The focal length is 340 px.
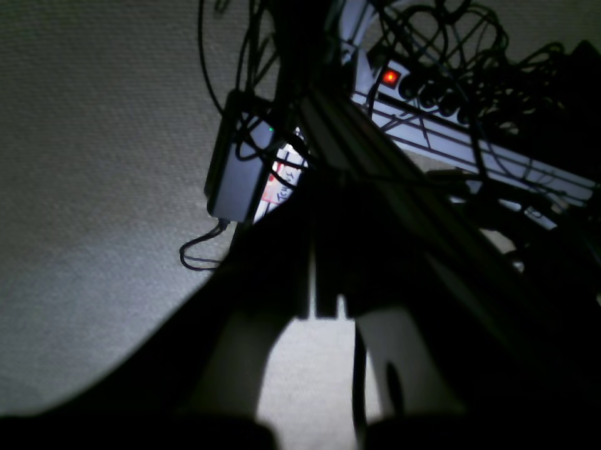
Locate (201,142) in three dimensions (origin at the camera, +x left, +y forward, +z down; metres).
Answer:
(0.178, 0.640, -0.151)

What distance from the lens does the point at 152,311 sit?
32.98 inches

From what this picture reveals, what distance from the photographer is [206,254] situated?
0.753m

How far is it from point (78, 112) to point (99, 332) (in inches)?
20.81

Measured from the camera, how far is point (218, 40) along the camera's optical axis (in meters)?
0.563

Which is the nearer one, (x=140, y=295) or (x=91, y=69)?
(x=91, y=69)

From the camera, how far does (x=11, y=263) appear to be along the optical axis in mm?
726

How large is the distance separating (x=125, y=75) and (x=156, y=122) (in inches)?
3.25

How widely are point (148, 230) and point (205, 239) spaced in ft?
0.378

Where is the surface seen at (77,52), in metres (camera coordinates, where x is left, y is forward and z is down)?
(0.342, 0.551, -0.266)

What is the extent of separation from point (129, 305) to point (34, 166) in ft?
1.157

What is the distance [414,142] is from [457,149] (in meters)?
0.075

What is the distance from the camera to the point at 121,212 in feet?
2.284

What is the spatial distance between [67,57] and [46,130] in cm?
13.0

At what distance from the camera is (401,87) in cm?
49.7

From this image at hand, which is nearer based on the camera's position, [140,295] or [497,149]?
[497,149]

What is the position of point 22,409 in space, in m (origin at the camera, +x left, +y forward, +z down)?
(0.748, 0.961, 0.499)

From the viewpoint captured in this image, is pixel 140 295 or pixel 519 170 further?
pixel 140 295

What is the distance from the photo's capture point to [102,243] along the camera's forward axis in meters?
0.726

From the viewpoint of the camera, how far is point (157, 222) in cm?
71.4

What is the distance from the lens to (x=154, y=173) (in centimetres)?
66.0
